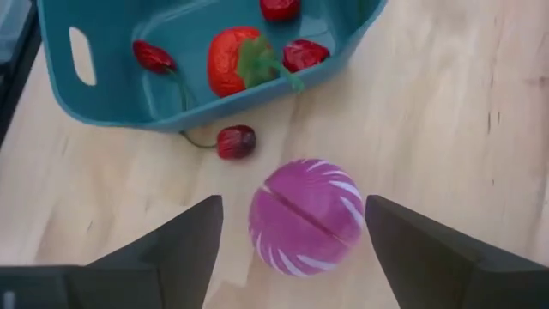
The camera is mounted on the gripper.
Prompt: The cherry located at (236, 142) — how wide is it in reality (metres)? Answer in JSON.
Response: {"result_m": 0.022}

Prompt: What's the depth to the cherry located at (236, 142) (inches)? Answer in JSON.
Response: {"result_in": 6.0}

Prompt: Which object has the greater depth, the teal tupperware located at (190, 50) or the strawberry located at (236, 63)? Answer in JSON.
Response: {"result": "teal tupperware"}

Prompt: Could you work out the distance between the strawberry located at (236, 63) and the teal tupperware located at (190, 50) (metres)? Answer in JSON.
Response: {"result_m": 0.055}

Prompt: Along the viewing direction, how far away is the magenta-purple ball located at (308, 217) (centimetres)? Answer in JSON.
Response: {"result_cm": 11.3}

